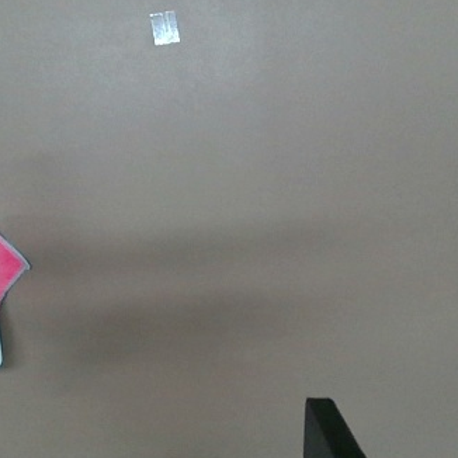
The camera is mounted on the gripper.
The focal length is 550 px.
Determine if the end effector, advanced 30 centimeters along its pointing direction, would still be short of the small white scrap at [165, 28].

yep

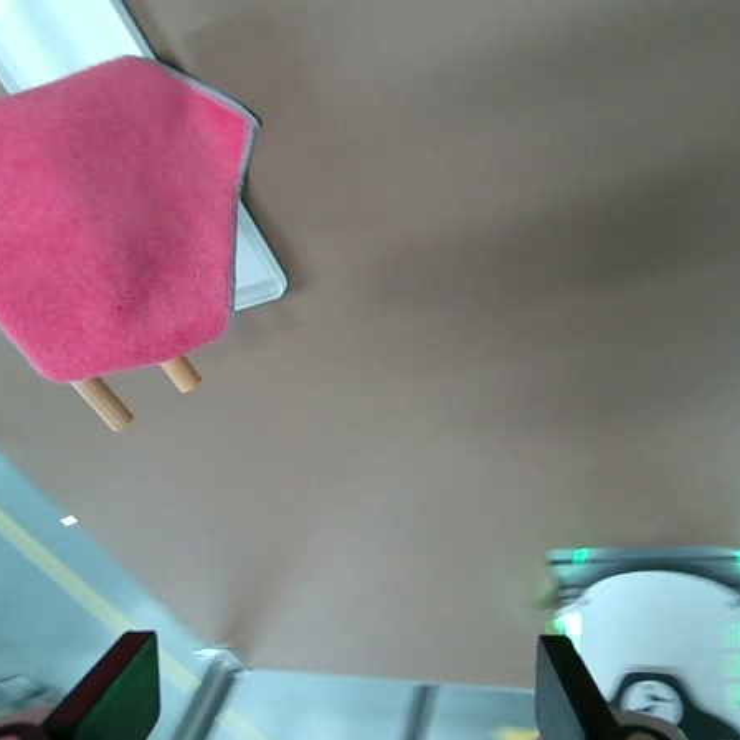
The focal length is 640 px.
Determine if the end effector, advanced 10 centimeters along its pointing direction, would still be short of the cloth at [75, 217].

yep

